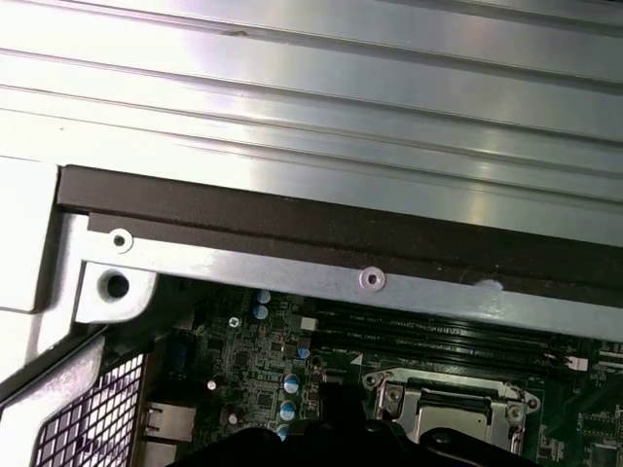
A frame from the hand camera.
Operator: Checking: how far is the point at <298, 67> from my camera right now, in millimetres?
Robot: 248 millimetres
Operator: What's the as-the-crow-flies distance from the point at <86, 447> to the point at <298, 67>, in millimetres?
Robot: 229 millimetres
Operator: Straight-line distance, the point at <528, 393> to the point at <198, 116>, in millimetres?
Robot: 260 millimetres
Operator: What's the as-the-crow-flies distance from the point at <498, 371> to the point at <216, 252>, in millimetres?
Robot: 205 millimetres
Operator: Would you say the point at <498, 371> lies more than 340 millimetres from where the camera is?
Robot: No
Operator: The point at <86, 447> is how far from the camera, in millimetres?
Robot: 141 millimetres
